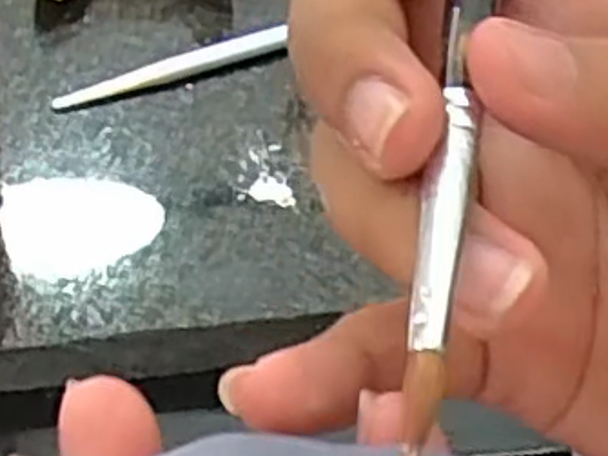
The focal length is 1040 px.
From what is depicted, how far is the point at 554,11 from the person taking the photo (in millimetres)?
165

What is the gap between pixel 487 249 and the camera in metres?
0.12

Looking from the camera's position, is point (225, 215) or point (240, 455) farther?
point (225, 215)

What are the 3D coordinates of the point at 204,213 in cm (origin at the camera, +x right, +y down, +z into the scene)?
(-2.8, -0.4, 28.7)

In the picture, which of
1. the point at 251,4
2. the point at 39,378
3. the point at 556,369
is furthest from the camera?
the point at 251,4

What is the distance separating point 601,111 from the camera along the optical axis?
131 mm

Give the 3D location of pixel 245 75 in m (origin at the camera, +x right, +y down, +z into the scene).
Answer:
(-0.019, -0.049, 0.331)

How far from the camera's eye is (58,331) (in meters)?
0.26

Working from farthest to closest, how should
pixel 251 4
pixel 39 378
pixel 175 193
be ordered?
1. pixel 251 4
2. pixel 175 193
3. pixel 39 378

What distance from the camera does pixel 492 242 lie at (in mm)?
124

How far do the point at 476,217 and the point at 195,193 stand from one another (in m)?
0.17

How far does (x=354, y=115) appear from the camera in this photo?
131 mm

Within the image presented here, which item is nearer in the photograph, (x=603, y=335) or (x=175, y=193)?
(x=603, y=335)

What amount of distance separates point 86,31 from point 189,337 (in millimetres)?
138

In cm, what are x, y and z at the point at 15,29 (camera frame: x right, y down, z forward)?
(-9.9, -6.8, 35.2)

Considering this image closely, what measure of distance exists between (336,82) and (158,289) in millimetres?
144

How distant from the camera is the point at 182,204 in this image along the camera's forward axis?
0.29m

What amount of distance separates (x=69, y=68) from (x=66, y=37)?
1.9cm

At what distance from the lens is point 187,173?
299 mm

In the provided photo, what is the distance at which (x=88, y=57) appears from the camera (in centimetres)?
34.0

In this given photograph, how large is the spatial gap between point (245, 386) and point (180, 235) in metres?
0.16

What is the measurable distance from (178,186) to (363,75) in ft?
0.56

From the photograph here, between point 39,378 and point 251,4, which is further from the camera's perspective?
point 251,4
